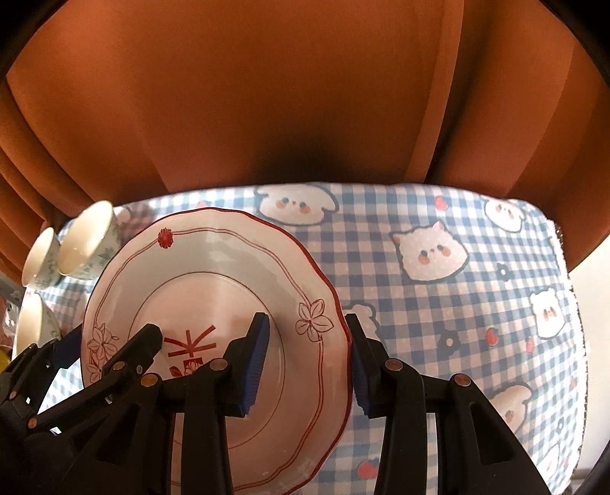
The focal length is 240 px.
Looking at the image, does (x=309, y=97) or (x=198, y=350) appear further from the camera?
(x=309, y=97)

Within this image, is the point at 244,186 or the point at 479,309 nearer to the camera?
the point at 479,309

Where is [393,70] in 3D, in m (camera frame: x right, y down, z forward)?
(0.086, -0.183, 0.157)

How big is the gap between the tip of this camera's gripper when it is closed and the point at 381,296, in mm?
125

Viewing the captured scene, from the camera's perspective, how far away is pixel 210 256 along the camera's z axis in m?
0.131

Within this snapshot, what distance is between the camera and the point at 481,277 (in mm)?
229

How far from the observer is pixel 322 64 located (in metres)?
0.164

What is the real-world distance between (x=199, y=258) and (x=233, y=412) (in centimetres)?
9.5

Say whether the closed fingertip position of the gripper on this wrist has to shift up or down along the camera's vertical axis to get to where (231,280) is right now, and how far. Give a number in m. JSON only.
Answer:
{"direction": "up", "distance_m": 0.026}

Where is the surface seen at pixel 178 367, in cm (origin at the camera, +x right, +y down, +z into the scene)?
(-7.5, 6.3, 11.6)

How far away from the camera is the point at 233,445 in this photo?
0.096 meters

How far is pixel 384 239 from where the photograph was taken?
0.860 feet

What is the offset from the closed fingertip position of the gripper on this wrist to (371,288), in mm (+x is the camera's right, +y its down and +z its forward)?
(69, -9, 104)

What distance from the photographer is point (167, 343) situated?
0.122 m

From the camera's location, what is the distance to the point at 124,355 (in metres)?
0.086

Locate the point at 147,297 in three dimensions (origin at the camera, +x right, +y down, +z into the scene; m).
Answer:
(-0.104, 0.024, 0.130)

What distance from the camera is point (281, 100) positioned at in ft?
0.667

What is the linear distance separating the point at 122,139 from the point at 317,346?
34.6 centimetres

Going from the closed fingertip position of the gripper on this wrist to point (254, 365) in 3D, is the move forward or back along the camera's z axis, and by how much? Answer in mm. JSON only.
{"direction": "back", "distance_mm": 45}

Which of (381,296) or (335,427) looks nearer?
(335,427)

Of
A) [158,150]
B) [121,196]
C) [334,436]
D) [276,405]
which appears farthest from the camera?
[121,196]

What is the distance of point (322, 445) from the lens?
8.0cm

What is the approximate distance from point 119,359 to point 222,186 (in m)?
0.286

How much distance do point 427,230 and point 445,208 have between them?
5.1cm

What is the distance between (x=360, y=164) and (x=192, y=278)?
0.789 ft

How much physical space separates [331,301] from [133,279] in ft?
0.423

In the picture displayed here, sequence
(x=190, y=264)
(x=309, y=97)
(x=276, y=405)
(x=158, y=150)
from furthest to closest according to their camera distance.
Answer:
1. (x=158, y=150)
2. (x=309, y=97)
3. (x=190, y=264)
4. (x=276, y=405)
